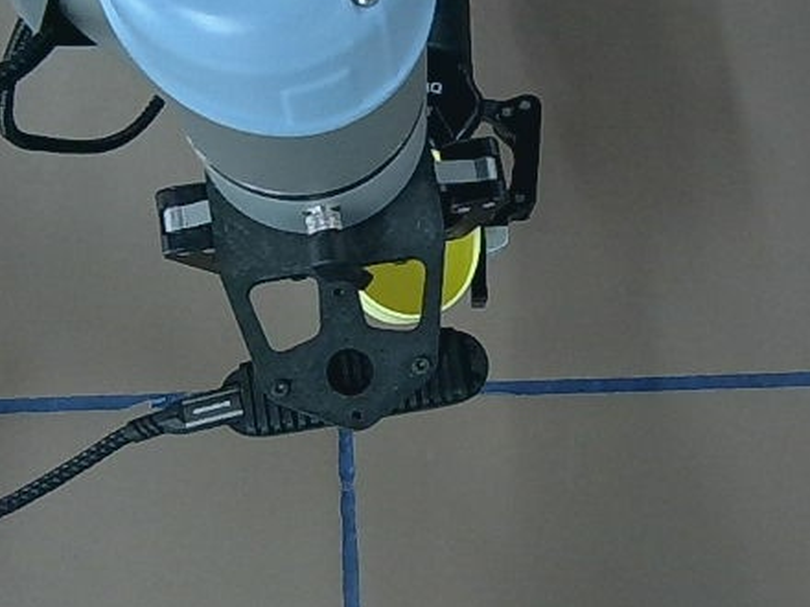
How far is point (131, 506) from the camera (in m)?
0.801
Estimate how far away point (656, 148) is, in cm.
92.0
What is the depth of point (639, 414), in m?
0.839
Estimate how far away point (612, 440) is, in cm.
83.0
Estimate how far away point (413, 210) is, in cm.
41.5
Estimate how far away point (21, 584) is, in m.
0.780
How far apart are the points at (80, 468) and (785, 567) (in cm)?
45.3
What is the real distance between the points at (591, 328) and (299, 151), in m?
0.557
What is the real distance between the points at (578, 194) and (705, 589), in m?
0.283
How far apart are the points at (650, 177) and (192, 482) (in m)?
0.383
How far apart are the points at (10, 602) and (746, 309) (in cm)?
51.5
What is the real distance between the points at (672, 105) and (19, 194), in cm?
47.2
